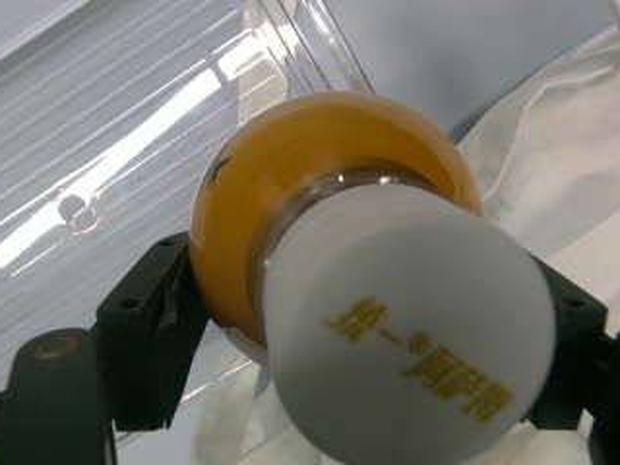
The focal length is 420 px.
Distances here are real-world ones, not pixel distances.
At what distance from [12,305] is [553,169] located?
0.25 metres

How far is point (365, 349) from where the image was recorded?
0.05 m

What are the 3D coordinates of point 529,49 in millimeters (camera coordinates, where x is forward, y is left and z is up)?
(215, -110, 92)

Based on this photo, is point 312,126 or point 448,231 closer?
point 448,231

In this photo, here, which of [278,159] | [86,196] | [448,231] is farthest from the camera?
[86,196]

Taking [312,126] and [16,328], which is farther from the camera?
[16,328]

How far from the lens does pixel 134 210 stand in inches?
7.88

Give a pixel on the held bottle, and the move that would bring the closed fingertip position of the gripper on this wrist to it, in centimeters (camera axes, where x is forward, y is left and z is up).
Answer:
(405, 320), offset (-6.3, -0.6, -0.4)

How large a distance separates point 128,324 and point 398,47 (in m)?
0.19

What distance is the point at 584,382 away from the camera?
3.09 inches

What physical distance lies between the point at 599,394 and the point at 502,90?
18.1 cm

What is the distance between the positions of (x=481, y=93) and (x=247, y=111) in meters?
0.12

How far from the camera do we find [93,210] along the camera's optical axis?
0.647ft

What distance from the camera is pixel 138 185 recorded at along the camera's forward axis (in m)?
0.20

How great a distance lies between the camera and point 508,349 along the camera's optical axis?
0.171 ft

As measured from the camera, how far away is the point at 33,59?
179mm

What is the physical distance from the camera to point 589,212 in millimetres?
170

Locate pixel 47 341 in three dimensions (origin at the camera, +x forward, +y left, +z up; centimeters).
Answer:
(6.6, 4.3, -1.8)

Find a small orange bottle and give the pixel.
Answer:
[316,185]
